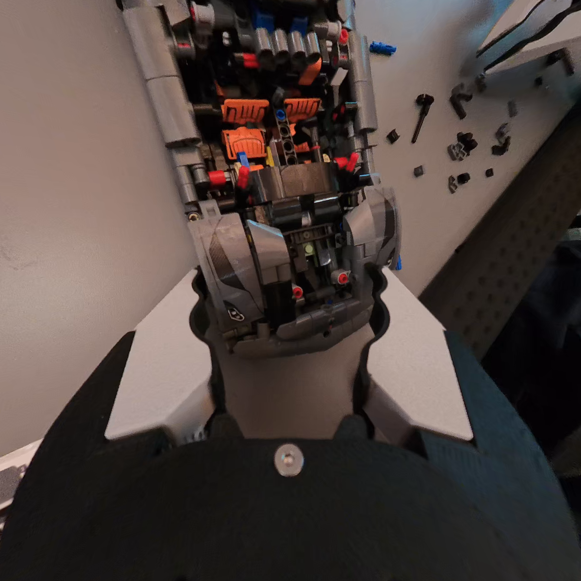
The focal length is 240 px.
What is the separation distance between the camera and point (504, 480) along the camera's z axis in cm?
4.9

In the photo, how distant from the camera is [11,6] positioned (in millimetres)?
118

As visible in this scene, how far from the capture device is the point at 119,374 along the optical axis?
7.1cm

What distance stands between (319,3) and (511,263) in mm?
276

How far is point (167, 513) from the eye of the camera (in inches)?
1.67

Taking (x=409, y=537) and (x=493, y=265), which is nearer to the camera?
(x=409, y=537)

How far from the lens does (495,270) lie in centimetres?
24.2

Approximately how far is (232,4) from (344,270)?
0.452 ft

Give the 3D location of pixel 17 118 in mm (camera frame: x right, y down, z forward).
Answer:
(-135, -85, 120)

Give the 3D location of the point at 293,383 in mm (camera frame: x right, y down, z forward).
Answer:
(2, 71, 187)

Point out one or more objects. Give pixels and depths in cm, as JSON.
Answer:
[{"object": "table", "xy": [78, 188], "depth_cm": 13.1}, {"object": "car", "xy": [276, 195], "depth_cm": 12.5}, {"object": "dark perforated board", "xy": [503, 251], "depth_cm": 24.5}]

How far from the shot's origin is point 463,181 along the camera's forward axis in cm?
24.2

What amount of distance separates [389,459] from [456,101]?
0.32m

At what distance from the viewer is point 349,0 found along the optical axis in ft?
0.42

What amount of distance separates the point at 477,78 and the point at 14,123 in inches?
14.64

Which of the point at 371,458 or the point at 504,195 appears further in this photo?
the point at 504,195

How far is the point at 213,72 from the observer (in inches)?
4.80

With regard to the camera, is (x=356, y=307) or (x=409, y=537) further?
(x=356, y=307)
